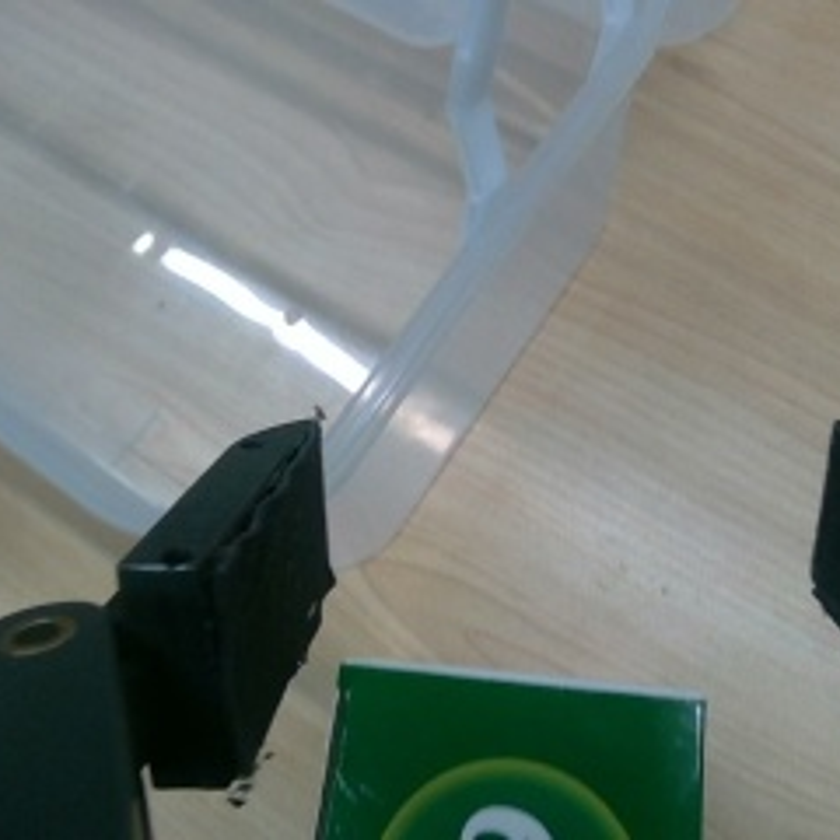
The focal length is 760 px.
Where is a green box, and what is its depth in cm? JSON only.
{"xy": [477, 757], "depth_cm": 14.9}
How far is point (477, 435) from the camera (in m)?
0.251
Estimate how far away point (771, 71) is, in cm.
29.3
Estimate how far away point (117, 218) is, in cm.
28.0
